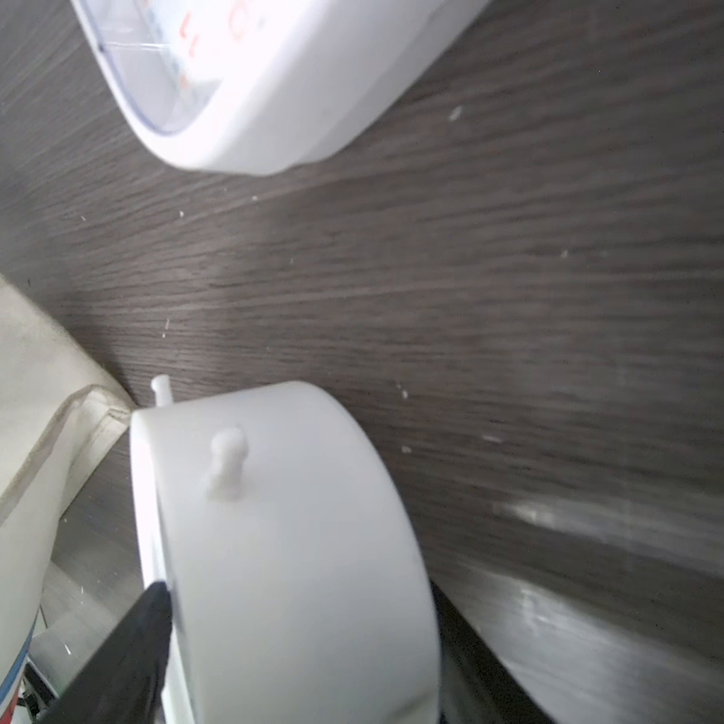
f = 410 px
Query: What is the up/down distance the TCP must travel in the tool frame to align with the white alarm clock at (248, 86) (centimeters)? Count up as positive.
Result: 9.5
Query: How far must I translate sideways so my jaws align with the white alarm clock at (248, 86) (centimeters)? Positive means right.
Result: -0.8
